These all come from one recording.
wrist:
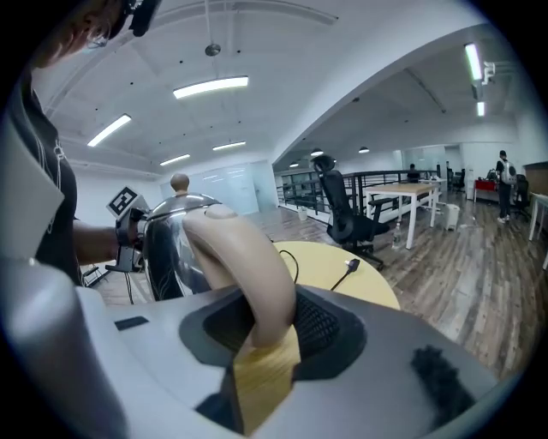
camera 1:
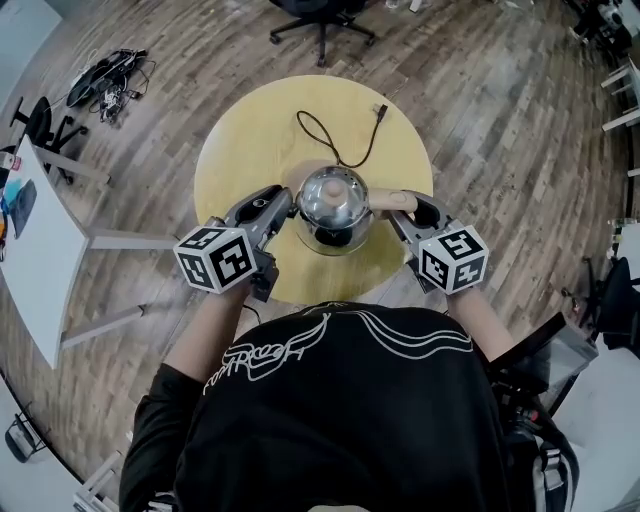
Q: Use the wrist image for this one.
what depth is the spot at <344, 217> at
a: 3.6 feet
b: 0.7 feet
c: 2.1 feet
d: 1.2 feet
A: a
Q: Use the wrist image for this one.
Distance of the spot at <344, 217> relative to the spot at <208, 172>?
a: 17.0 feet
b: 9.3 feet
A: a
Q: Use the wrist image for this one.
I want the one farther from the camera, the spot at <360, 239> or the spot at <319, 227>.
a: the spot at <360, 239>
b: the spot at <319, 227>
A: b
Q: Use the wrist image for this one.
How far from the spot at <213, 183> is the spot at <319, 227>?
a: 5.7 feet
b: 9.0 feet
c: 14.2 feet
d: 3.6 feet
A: c
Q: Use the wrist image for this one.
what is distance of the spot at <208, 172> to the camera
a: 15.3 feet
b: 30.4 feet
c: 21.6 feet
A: a
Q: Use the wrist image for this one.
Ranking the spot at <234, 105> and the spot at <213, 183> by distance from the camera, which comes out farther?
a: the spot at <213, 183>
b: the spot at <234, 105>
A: a
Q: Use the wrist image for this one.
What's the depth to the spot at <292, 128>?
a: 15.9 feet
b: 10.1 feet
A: b
